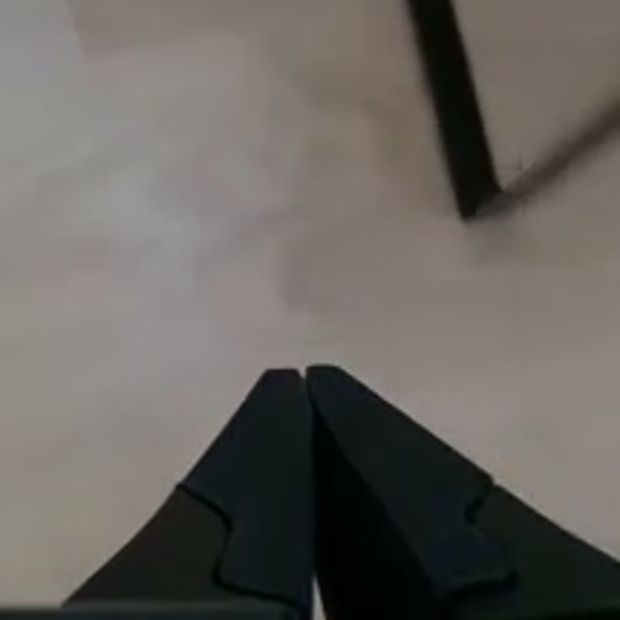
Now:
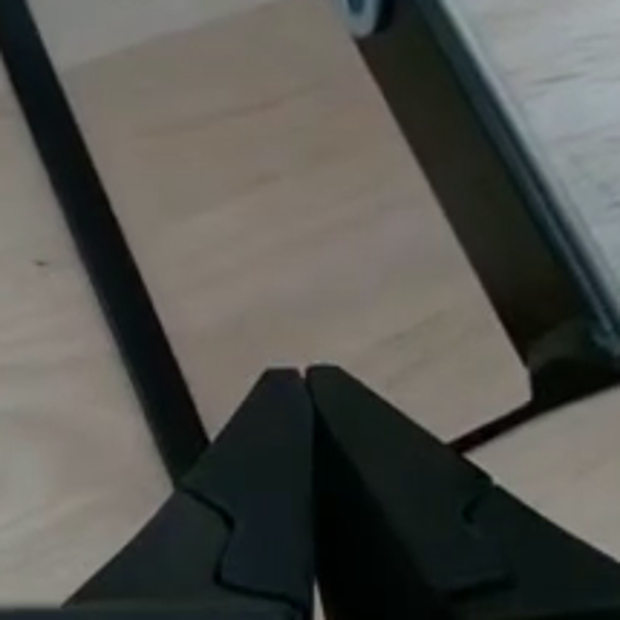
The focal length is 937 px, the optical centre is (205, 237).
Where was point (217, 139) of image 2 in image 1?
out of view
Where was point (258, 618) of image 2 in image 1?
on the gripper
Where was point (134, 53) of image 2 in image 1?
out of view
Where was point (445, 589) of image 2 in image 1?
on the gripper
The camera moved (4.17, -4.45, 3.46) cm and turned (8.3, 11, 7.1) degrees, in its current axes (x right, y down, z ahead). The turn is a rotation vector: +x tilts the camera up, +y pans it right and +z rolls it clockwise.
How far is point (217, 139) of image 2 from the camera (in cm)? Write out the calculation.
Same point in image 1: out of view, so can't triangulate
Depth ≈ 23.6 cm
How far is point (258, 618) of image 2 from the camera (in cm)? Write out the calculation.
Same point in image 1: it moves with the camera, so can't triangulate
Depth ≈ 3.6 cm
